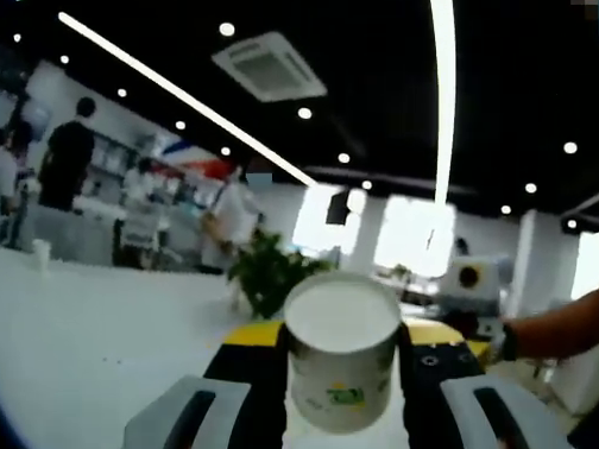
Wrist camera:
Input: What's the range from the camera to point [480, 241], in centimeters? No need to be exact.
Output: The depth is 409 cm.
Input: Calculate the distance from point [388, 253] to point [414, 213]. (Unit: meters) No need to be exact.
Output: Around 1.04 m.
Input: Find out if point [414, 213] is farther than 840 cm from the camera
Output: no
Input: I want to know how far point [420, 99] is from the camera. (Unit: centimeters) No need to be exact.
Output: 227 cm or so.
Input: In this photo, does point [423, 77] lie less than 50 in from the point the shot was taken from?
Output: no
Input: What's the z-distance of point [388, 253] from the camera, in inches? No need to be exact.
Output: Estimated at 200 in.
